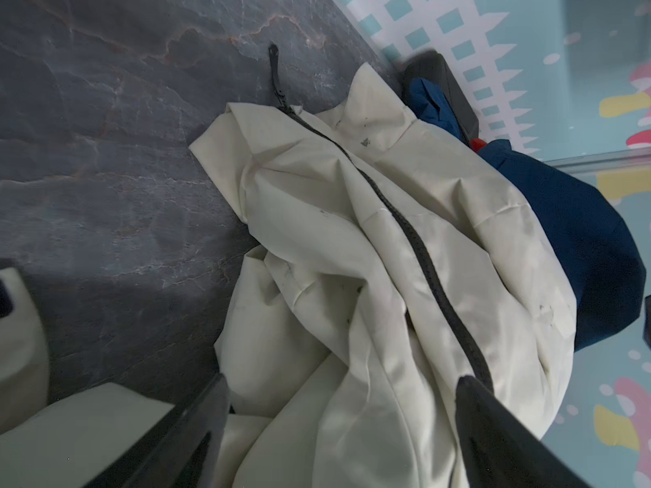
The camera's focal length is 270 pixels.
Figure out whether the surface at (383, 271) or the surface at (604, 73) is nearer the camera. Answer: the surface at (383, 271)
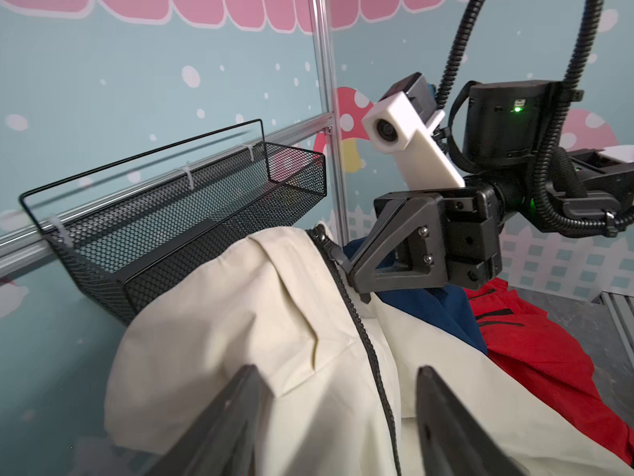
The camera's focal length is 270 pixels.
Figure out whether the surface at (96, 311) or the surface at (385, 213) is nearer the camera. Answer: the surface at (385, 213)
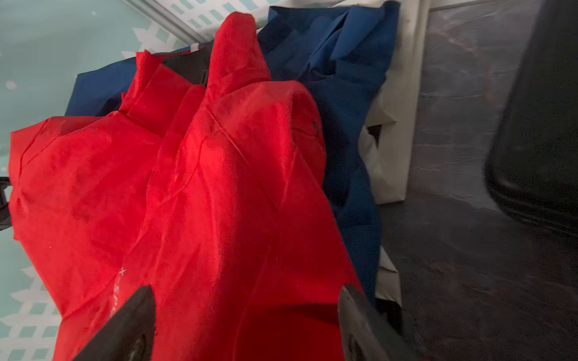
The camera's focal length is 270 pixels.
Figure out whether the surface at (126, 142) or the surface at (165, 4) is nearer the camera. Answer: the surface at (126, 142)
